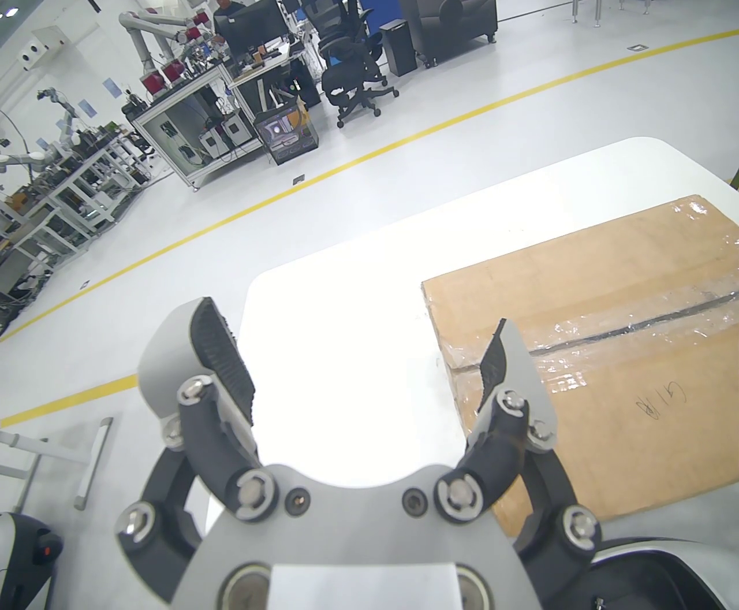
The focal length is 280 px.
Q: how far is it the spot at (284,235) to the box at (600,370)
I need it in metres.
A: distance from the spot at (284,235) to the box at (600,370) is roughly 2.01 metres
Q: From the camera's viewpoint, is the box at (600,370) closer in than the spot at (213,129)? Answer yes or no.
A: Yes
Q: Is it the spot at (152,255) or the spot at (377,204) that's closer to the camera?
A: When the spot at (152,255) and the spot at (377,204) are compared by distance to the camera, the closer is the spot at (377,204).
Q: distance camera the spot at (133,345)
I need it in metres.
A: The z-distance from the camera to the spot at (133,345) is 1.90 metres.
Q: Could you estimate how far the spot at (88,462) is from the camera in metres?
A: Along the camera's viewing axis, the spot at (88,462) is 1.40 metres out.
